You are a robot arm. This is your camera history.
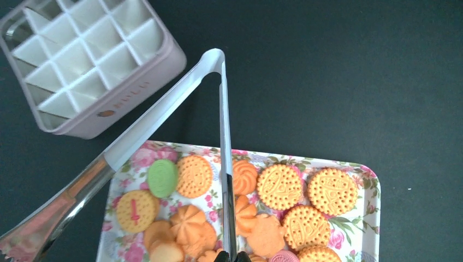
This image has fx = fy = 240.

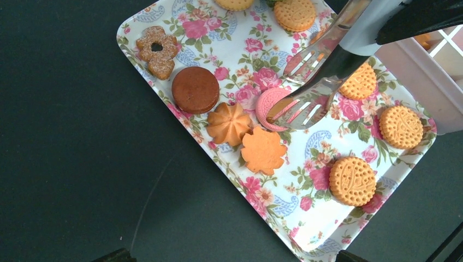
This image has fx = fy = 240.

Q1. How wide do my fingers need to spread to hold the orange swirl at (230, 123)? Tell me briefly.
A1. It's about 4.0cm across.

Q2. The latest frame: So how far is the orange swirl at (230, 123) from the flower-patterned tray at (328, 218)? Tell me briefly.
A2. Around 13.3cm, point to point.

